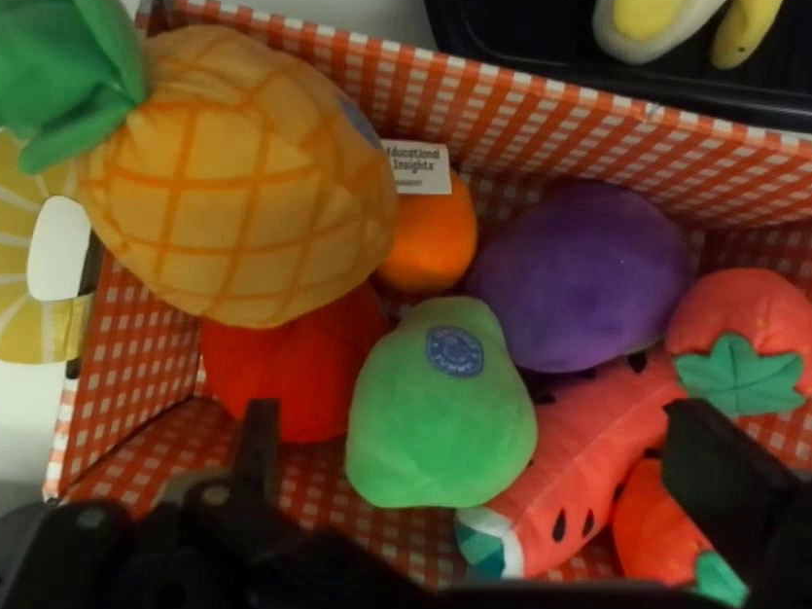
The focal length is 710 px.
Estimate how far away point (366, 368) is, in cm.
23.8
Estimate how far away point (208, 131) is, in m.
0.177
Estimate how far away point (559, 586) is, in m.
0.097
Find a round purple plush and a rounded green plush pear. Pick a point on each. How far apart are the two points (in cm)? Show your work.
Round purple plush: at (582, 272), depth ≈ 25.7 cm
Rounded green plush pear: at (442, 416), depth ≈ 22.0 cm
Offset in the image plane ≈ 7.3 cm
Depth offset = 25.7 − 22.0 = 3.7 cm
Distance = √(offset in the image plane² + depth offset²) = √(7.3² + 3.7²) = 8.2 cm
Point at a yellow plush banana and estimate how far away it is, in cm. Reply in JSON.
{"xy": [737, 52], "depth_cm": 29.4}
